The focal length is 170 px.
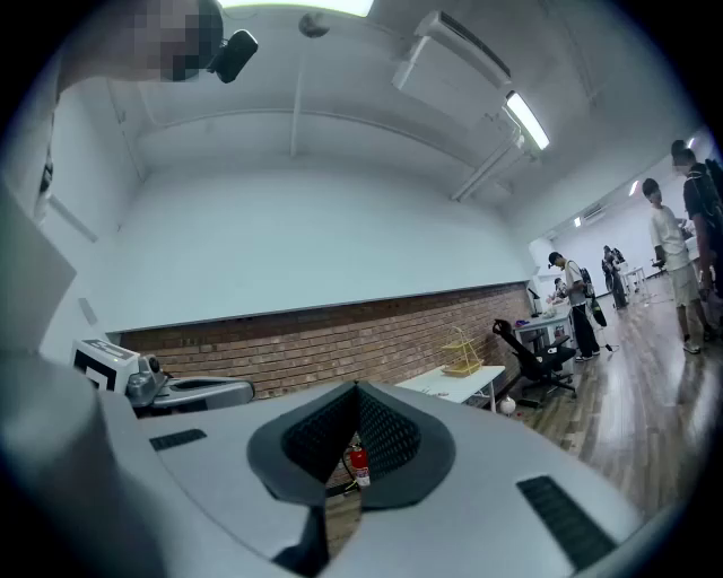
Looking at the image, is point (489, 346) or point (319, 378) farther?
point (489, 346)

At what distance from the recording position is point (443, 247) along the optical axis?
1.718 metres

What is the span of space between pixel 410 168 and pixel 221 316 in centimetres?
268.2

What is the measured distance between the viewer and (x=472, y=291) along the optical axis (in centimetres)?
190.4

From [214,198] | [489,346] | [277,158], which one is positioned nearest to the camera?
[214,198]

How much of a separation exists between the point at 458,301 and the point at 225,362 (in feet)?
7.152

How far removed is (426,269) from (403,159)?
5.117 ft

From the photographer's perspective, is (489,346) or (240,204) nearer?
(240,204)

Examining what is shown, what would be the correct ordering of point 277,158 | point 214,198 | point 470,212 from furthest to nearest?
1. point 470,212
2. point 277,158
3. point 214,198

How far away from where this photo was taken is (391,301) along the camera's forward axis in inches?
57.60

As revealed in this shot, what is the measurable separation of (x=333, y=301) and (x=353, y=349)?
38.5cm

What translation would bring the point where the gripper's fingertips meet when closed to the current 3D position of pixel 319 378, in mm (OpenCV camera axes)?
(-269, 492, 993)

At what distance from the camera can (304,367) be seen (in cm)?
109.0

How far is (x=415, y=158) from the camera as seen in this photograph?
182.4 cm

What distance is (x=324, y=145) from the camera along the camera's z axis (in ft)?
4.790

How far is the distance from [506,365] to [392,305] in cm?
192.8

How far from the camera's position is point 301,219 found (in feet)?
4.074

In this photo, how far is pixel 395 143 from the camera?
1593 millimetres

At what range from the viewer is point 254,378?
0.961 meters

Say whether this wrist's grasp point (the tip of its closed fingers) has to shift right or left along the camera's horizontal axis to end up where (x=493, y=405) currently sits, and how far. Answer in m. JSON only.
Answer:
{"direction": "right", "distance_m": 0.967}

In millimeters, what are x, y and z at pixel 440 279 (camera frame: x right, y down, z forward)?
(774, -191, 1551)

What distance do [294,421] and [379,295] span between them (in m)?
1.229

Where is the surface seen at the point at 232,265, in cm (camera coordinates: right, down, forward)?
(-84.9, -22.4, 98.2)

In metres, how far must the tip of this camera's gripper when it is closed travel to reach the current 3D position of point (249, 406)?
0.061

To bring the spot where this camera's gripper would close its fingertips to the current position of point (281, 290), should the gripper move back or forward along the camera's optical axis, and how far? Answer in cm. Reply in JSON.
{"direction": "forward", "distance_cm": 94.6}

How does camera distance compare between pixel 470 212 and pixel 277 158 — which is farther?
pixel 470 212

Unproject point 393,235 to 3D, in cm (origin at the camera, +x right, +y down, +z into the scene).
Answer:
(31.7, -59.2, 151.2)
